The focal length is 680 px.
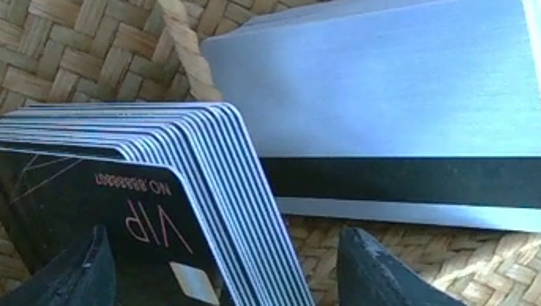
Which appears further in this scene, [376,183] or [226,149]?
[376,183]

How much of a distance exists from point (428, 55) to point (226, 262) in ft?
0.201

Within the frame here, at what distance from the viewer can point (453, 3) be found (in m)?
0.137

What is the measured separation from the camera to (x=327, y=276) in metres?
0.170

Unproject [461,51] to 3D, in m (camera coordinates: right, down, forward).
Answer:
(0.038, -0.021, 0.141)

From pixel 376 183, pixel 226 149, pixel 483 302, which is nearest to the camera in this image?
pixel 226 149

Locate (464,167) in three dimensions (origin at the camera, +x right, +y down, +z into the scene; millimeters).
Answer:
(43, 3, 154)

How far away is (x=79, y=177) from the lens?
0.135 meters

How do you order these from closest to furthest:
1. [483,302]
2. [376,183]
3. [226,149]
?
[226,149] → [376,183] → [483,302]

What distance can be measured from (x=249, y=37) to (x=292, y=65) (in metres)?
0.014

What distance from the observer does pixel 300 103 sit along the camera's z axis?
0.172 m

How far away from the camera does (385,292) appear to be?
0.107 m

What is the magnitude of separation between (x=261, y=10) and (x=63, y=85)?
0.058m

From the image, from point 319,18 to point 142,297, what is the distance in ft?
0.244

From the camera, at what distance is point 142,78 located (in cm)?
18.8

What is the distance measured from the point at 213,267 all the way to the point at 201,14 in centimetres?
8.5

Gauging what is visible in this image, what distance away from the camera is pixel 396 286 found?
109 millimetres

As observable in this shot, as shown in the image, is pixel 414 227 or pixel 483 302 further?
pixel 483 302

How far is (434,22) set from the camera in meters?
0.141

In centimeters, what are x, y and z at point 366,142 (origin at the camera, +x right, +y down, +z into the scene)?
(2.3, -0.2, 16.6)

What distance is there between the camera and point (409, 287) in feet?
0.353

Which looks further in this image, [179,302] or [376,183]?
[376,183]

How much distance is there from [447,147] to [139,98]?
8.5cm
